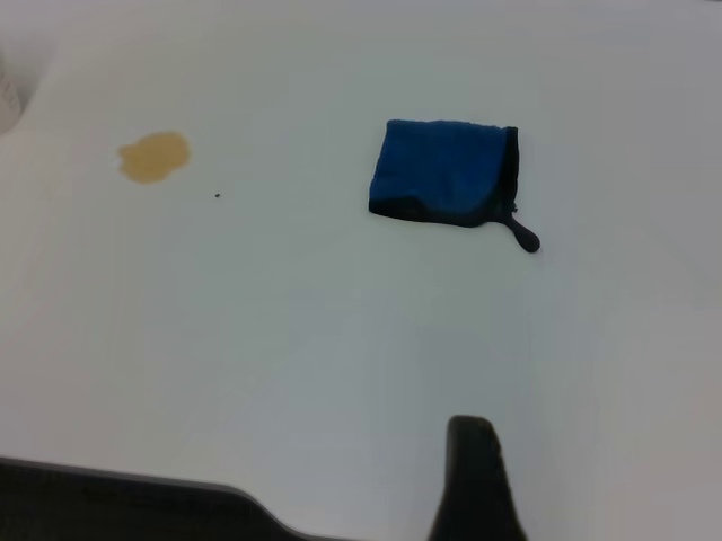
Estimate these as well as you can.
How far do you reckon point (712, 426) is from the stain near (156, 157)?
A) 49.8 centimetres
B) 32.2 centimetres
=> A) 49.8 centimetres
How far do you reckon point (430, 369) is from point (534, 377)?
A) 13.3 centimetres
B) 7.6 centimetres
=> B) 7.6 centimetres
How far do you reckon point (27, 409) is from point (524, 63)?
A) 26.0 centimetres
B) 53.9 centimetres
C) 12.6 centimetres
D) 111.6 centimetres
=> B) 53.9 centimetres
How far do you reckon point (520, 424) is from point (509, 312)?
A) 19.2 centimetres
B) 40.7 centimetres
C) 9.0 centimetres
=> C) 9.0 centimetres
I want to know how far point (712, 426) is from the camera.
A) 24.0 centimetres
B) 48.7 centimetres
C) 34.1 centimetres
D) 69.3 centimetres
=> B) 48.7 centimetres
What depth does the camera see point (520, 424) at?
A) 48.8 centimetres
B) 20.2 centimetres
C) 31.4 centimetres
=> A) 48.8 centimetres
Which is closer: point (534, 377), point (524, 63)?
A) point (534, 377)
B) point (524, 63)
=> A) point (534, 377)
